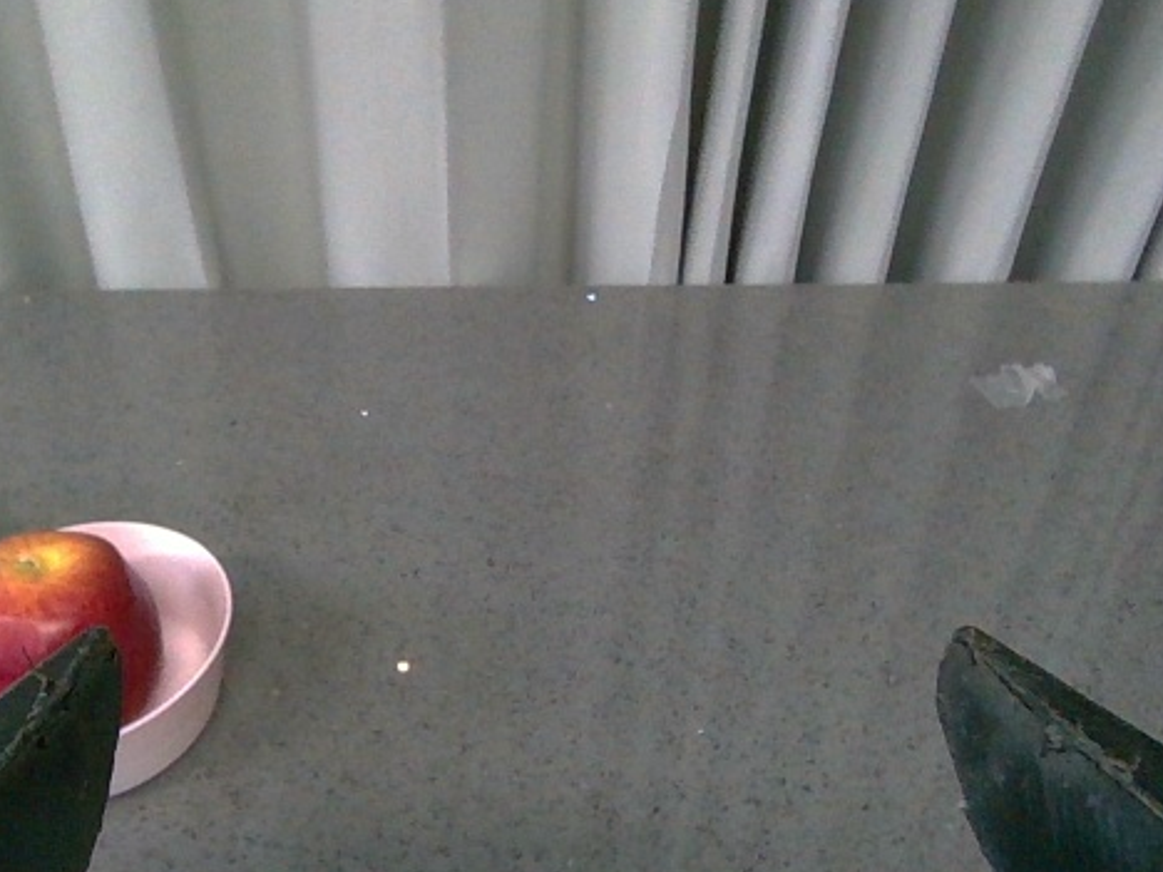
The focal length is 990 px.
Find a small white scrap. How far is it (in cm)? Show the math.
Position in the image: (1012, 386)
Edges: (972, 385), (1057, 385)
Size in pixels = 1057 − 972 = 85 px
Physical size ≈ 5.3 cm
Distance from the camera = focal length × physical size / size in pixels = 990 × 5.3 / 85 = 61.7 cm
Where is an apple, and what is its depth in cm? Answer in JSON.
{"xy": [45, 585], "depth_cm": 35.0}
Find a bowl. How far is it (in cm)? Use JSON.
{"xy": [185, 577], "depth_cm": 42.0}
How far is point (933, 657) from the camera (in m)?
0.415
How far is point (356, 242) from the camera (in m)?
0.715
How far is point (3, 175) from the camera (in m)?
0.724
